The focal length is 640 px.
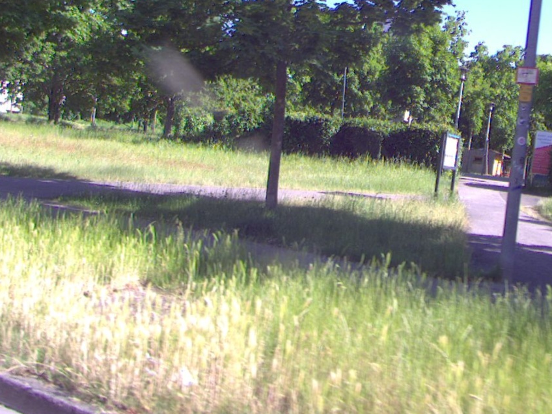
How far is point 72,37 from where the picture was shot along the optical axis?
46.5 ft

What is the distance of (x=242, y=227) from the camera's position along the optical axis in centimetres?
921

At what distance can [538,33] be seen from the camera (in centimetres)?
731

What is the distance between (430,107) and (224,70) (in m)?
20.8

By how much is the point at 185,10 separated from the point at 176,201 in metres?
3.20

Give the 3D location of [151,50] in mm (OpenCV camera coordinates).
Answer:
(-1789, -2178, 9325)

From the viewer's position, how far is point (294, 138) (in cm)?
2725

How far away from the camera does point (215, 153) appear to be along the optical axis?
28438 mm

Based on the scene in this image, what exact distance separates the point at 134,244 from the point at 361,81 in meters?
31.2

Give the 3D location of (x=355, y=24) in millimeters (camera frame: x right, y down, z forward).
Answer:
(1310, -2874, 10291)

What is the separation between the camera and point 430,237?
9.69m

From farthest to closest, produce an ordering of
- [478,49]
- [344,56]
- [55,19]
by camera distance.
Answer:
[478,49] > [55,19] > [344,56]

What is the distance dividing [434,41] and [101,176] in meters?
18.7

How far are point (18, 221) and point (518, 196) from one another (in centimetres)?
560

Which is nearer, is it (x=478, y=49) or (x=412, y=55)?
(x=412, y=55)

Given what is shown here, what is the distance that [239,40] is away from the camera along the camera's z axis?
7.89 meters

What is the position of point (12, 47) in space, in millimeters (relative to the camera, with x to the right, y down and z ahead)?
(-6041, -3552, 15160)

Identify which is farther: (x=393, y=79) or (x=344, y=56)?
(x=393, y=79)

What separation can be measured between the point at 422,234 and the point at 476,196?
10.9m

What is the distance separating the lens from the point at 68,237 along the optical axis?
21.5ft

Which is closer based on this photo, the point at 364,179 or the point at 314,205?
the point at 314,205

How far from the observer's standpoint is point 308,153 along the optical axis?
26.9m

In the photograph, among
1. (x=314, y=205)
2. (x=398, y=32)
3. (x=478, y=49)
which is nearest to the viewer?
(x=398, y=32)
